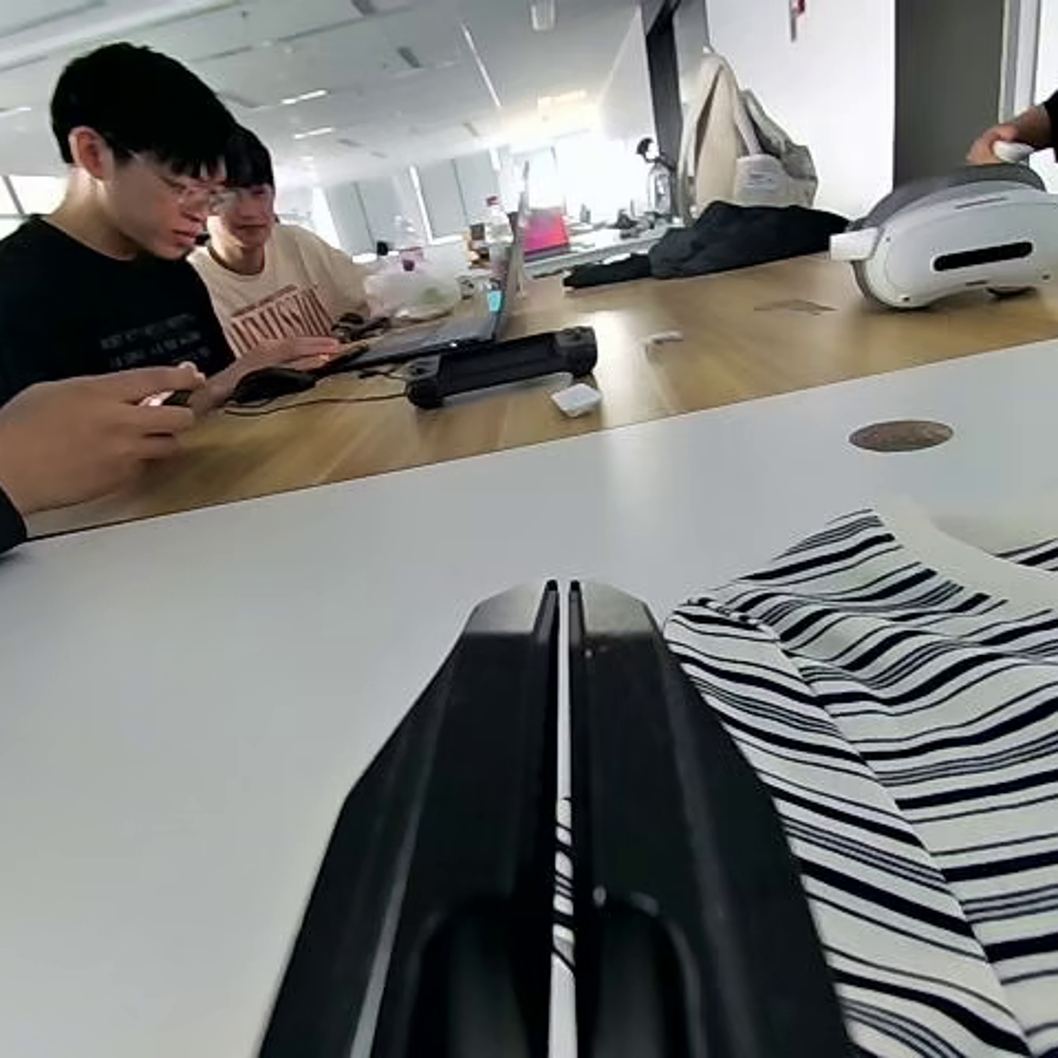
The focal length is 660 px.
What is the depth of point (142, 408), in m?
0.521
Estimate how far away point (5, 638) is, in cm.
33.9
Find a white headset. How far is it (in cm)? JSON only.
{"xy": [962, 230], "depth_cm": 57.7}
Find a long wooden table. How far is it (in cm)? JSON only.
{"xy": [796, 329], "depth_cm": 61.3}
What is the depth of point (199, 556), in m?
0.385
